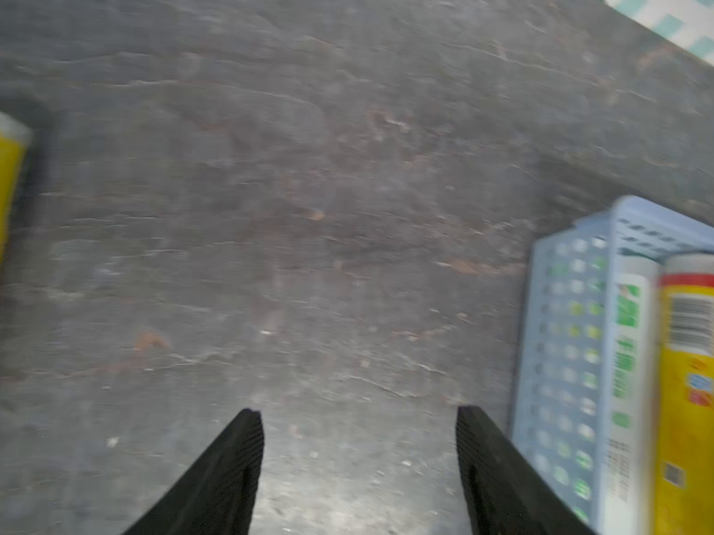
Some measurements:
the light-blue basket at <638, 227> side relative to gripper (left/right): Right
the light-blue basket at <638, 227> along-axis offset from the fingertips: 5.6 inches
